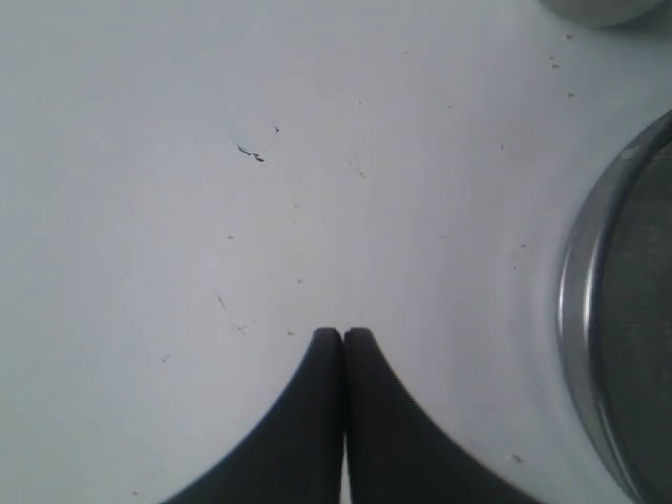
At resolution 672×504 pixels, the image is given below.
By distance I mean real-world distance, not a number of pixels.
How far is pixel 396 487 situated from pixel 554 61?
0.740 ft

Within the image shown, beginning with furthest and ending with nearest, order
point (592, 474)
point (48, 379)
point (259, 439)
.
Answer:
point (48, 379) → point (592, 474) → point (259, 439)

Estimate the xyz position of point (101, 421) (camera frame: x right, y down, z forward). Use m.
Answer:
(-0.103, 0.085, 0.231)

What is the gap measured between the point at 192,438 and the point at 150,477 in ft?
0.08

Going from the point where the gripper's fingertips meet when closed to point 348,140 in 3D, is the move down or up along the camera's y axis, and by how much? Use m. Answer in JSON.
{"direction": "up", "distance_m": 0.073}

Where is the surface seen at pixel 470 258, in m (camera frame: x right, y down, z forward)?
(0.060, 0.013, 0.227)

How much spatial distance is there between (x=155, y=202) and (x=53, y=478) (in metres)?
0.13

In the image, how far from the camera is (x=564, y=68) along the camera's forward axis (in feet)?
0.77

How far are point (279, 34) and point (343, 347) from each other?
19.0 centimetres

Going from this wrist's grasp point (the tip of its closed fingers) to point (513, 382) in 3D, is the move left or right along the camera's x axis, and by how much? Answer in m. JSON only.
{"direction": "right", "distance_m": 0.074}

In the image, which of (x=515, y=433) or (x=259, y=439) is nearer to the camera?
(x=259, y=439)

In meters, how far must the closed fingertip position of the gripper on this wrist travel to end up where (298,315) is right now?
0.11

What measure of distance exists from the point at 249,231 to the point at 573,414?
0.16 m

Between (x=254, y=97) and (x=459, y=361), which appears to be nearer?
(x=459, y=361)

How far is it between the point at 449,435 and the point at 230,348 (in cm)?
10.1

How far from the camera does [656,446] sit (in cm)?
20.8

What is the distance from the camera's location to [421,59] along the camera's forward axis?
0.24 meters

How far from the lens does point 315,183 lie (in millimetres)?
238

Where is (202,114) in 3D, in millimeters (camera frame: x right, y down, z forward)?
(-63, -54, 248)

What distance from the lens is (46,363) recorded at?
0.24m

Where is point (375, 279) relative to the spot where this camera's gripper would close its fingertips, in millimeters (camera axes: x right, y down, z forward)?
(17, -9, 110)

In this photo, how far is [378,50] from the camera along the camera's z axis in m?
0.24

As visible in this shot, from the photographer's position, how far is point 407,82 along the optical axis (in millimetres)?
241

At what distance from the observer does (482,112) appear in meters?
0.24

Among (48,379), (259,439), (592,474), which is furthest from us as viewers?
(48,379)

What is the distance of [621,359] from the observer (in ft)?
0.63
